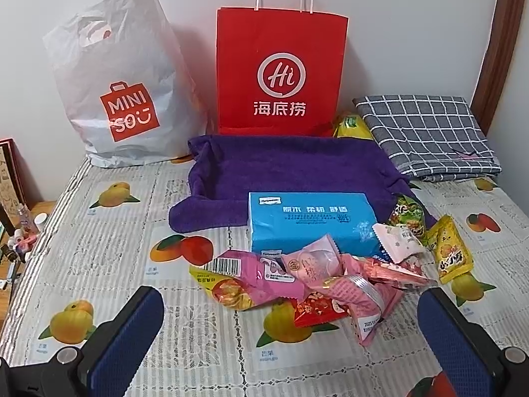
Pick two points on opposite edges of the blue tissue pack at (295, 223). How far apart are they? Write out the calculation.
True size ~ 14.3 cm
Endpoints: (249, 223), (372, 224)
Apparent size = sqrt((372 - 249)**2 + (224 - 223)**2) = 123 px
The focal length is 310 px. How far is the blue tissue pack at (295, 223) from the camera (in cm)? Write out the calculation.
Depth = focal length * true size / apparent size = 310 * 14.3 / 123 = 36.0 cm
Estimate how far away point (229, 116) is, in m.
0.542
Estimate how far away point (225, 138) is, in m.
0.555
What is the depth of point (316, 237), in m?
0.337
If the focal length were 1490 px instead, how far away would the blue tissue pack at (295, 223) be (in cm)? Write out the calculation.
Depth = focal length * true size / apparent size = 1490 * 14.3 / 123 = 173.2 cm
